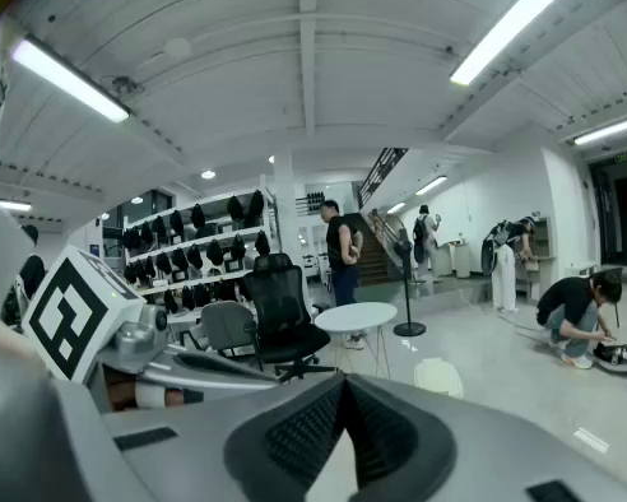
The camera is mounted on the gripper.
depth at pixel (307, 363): 159 cm.
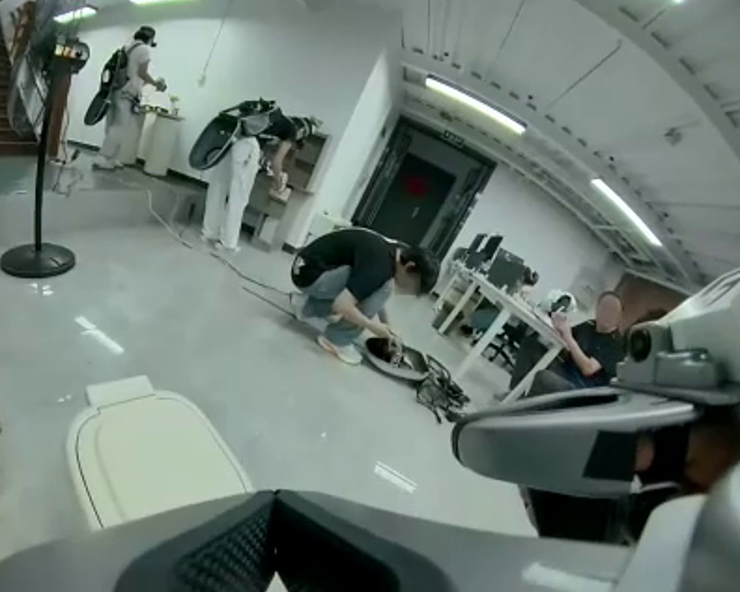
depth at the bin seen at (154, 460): 23 cm.
